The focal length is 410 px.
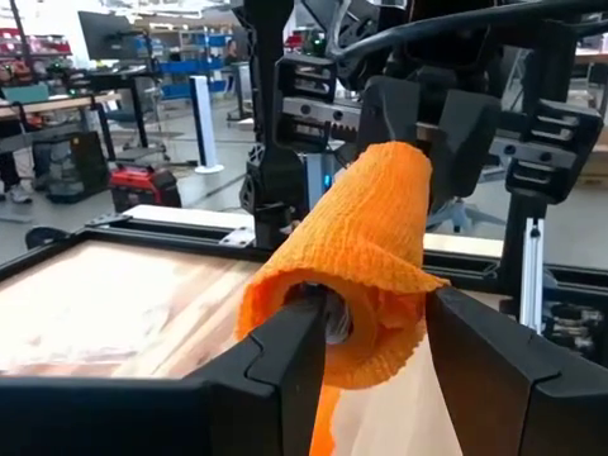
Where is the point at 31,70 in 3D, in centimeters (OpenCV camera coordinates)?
(-225.5, -130.8, 357.7)

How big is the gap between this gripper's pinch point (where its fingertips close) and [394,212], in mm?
30

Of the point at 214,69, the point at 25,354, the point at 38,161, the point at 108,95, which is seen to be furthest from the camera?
the point at 214,69

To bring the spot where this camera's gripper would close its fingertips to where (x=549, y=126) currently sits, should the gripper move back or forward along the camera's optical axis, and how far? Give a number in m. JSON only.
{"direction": "forward", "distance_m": 0.100}

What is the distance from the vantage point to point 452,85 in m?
0.220

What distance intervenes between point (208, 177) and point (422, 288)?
4.029 metres

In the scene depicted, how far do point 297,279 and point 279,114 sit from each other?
17.4 centimetres

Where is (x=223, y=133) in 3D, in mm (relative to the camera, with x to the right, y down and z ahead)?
(-992, -1178, 5232)

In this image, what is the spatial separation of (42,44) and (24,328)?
15.057 feet

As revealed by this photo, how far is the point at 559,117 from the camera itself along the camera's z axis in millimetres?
204

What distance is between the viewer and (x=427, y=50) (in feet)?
0.719

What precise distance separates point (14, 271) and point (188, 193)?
2.934 meters

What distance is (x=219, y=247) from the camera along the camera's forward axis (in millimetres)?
683

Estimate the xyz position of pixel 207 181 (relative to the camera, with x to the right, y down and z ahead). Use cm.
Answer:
(-88.0, -42.3, 385.5)

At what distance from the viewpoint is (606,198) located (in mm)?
3089

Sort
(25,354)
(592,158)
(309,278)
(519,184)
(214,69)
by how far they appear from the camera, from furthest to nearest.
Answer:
(214,69) > (592,158) > (25,354) > (519,184) > (309,278)

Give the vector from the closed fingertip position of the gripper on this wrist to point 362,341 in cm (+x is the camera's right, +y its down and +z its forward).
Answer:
(-0.3, 1.0, -0.1)

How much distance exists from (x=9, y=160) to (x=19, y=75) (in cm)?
70.6

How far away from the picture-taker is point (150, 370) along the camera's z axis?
443 mm

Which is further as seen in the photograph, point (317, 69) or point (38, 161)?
point (38, 161)

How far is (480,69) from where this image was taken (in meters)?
0.217

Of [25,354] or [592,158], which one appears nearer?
[25,354]

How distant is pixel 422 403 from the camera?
0.373 meters

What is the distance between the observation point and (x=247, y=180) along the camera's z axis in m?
0.623

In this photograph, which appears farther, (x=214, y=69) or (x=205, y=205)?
(x=214, y=69)

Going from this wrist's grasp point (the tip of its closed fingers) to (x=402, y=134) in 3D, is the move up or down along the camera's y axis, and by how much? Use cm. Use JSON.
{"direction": "up", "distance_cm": 6.6}

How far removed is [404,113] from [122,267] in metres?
0.592
